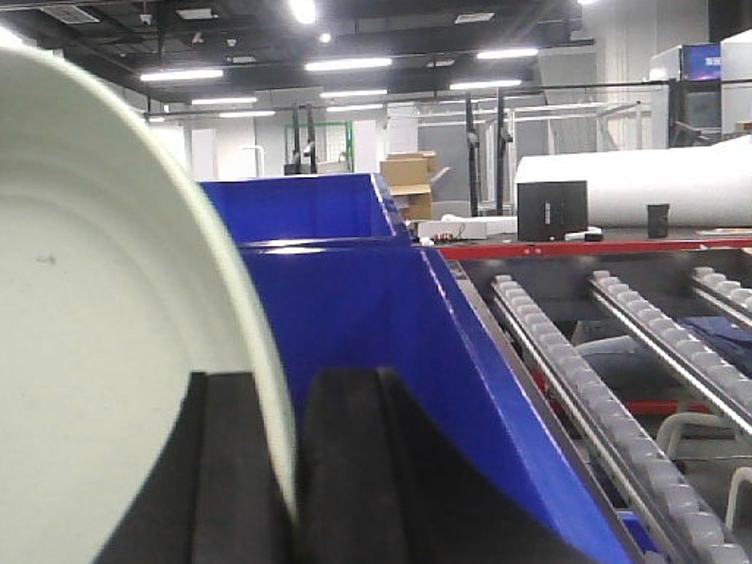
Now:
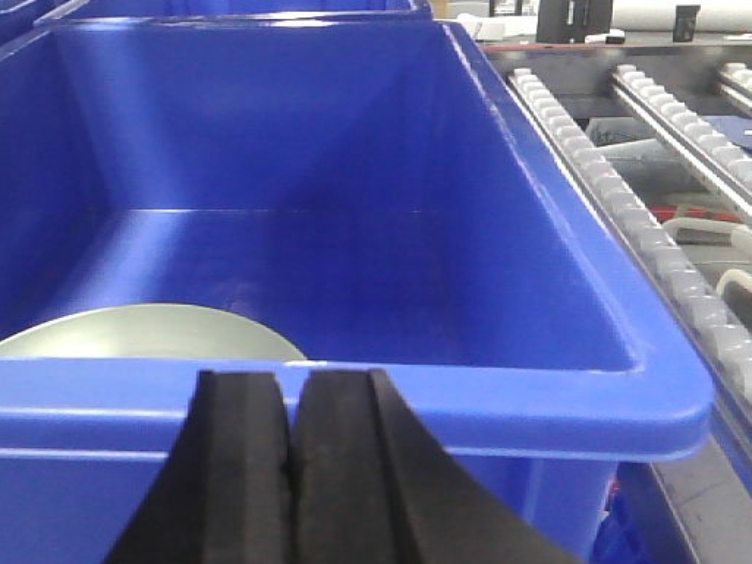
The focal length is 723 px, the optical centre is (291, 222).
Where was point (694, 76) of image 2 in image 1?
[667, 279]
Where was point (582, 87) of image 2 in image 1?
[562, 291]
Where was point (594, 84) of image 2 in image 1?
[573, 288]
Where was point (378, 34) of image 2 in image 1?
[364, 259]
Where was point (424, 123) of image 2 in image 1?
[411, 339]
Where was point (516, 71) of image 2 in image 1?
[498, 277]
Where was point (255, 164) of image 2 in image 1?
hidden
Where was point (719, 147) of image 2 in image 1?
[697, 352]
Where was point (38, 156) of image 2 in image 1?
hidden
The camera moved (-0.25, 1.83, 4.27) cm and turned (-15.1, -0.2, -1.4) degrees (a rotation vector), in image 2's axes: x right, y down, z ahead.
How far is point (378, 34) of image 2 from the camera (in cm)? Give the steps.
Same point in image 1: (364, 259)
Lens distortion: small
Corrected for the turn = (364, 259) rotated by (15.1, 0.2, 1.4) degrees = (370, 68)
Parallax in y = 68 − 34 = 34 px
Pixels from centre = 68 − 222 = -154 px
Depth = (focal length × move down − pixels from centre × move ahead) / parallax = (723 × 1.83 − (-154) × 4.27) / 34 = (1323.09 − (-657.58)) / 34 = 1980.67 / 34 = 58.3 cm
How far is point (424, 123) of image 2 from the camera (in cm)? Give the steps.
Same point in image 1: (411, 339)
Lens distortion: small
Corrected for the turn = (411, 339) rotated by (15.1, 0.2, 1.4) degrees = (412, 150)
Parallax in y = 150 − 123 = 27 px
Pixels from centre = 150 − 222 = -72 px
Depth = (focal length × move down − pixels from centre × move ahead) / parallax = (723 × 1.83 − (-72) × 4.27) / 27 = (1323.09 − (-307.44)) / 27 = 1630.53 / 27 = 60.4 cm
